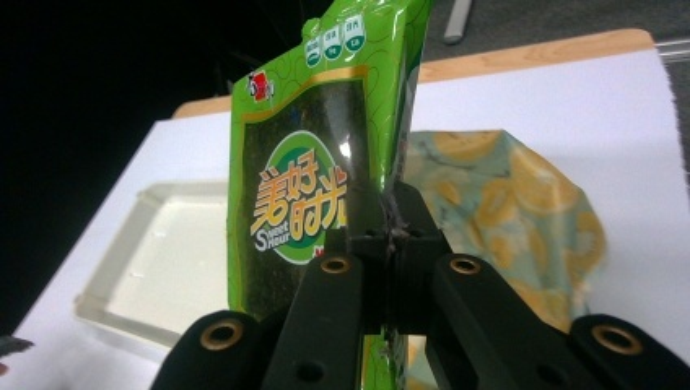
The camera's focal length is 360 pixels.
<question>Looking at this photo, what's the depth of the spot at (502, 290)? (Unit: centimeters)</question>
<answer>6.3 cm</answer>
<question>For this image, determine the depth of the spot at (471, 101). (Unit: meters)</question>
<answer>0.408 m</answer>
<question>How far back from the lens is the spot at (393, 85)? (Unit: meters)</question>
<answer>0.099 m</answer>
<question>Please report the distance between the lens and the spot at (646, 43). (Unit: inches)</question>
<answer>14.1 in</answer>
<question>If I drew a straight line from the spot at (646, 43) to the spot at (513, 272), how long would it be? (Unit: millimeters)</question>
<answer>308 mm</answer>
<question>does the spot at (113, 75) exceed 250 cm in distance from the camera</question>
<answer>no</answer>
